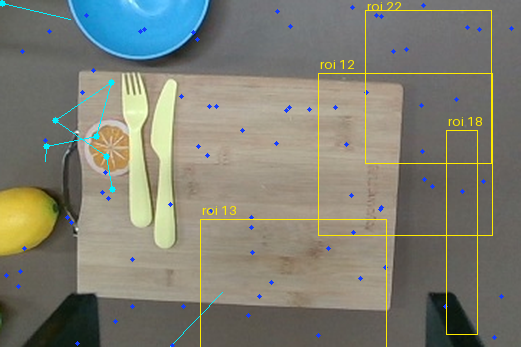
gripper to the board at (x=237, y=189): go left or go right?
Left.
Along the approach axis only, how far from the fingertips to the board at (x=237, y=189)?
40.1 centimetres.
